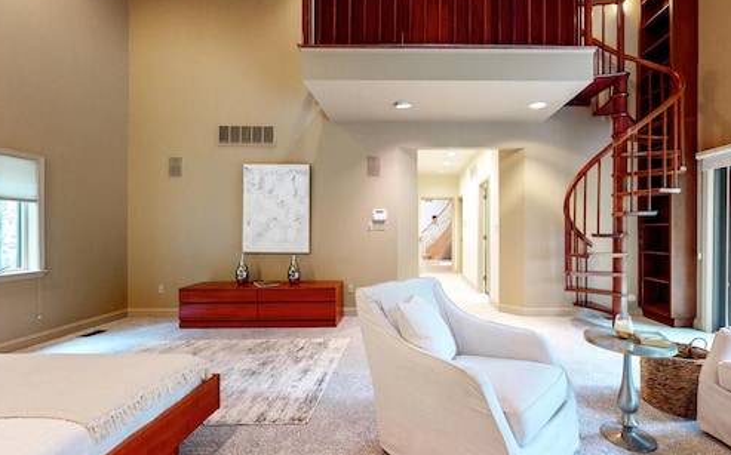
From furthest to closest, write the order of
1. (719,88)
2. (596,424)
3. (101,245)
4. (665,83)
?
(101,245) > (665,83) > (719,88) > (596,424)

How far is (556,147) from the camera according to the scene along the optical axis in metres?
4.66

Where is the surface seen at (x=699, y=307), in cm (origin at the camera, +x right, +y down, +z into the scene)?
(368, 88, 370)

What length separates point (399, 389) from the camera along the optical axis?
1.68m

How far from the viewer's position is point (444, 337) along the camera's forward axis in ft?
6.01

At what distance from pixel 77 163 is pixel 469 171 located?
6.29m

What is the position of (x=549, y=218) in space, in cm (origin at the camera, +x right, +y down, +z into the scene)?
(244, -12, 467)

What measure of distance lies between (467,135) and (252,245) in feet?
10.4

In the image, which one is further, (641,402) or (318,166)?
(318,166)

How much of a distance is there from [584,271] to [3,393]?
463 cm

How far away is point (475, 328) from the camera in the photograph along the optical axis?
2025mm

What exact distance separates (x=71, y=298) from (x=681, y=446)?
556cm

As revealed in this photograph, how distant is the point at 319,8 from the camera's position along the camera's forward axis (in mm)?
3840

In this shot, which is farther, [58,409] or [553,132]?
[553,132]

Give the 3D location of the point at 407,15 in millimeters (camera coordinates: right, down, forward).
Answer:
(445, -2143, 3758)

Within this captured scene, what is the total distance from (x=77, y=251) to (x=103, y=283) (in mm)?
542

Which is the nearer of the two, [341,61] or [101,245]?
[341,61]

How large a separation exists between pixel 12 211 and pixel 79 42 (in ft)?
6.62

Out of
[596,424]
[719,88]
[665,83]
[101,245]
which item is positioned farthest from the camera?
[101,245]

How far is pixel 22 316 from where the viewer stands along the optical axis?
13.1ft

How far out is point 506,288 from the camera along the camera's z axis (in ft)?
16.3

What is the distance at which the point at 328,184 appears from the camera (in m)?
5.09

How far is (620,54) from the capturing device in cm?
386
